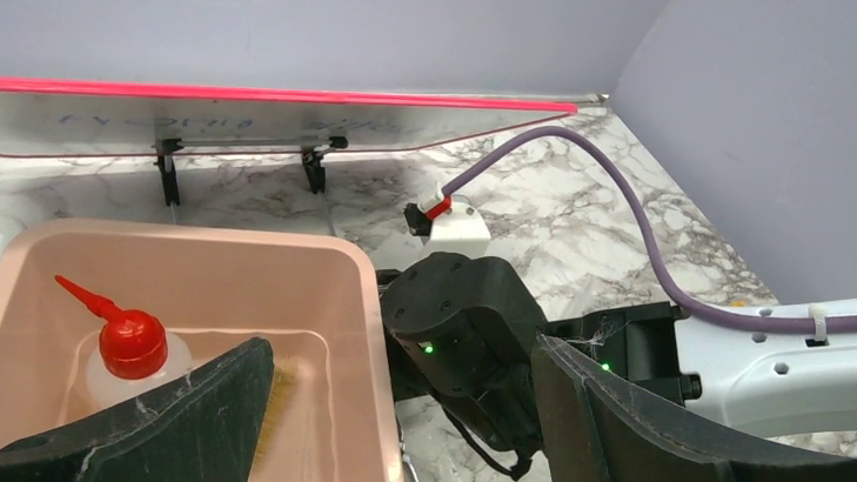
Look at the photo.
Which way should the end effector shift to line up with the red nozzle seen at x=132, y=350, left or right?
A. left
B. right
A
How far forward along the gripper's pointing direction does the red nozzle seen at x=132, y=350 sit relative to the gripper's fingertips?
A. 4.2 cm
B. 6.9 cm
B
